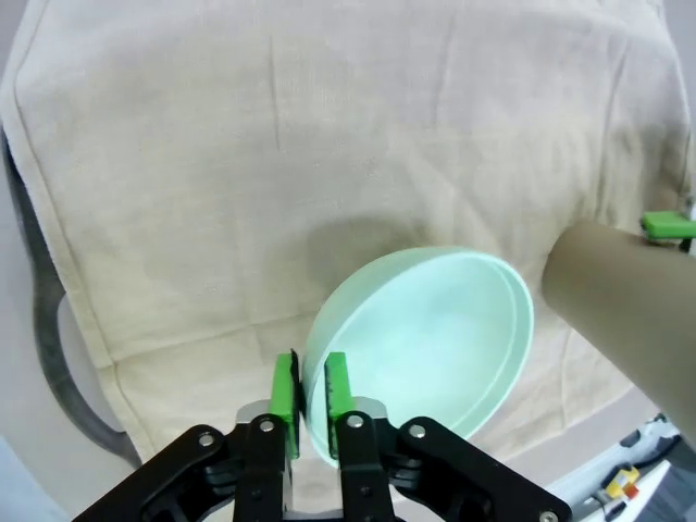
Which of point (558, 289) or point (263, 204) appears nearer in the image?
point (263, 204)

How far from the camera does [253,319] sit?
189 mm

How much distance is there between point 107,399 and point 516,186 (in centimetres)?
24.9

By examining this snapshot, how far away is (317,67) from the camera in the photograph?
152 millimetres

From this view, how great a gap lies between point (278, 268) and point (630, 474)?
1.08 meters

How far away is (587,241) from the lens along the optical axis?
0.20 m

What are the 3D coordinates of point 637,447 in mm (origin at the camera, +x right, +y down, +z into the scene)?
(765, 457, 731)

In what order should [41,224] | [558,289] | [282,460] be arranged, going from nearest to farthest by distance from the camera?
[282,460] → [41,224] → [558,289]

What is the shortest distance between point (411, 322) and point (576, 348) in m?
0.17

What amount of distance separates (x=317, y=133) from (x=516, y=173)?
108mm

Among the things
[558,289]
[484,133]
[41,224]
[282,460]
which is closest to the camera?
[282,460]

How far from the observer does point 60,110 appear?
130 mm

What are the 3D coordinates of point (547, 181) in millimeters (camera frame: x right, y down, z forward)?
(118, -50, 199)

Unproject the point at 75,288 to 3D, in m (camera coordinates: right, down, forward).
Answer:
(-0.125, 0.009, 0.158)

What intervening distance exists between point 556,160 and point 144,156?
0.21 metres

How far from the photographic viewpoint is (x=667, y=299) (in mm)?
135

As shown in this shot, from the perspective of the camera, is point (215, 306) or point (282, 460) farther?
point (215, 306)

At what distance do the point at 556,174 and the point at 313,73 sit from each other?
0.14m

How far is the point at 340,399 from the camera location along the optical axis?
0.12 metres

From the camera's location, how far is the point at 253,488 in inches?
3.21

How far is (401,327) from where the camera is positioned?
0.588ft

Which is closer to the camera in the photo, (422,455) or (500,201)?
(422,455)

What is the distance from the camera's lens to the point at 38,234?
14.4 cm
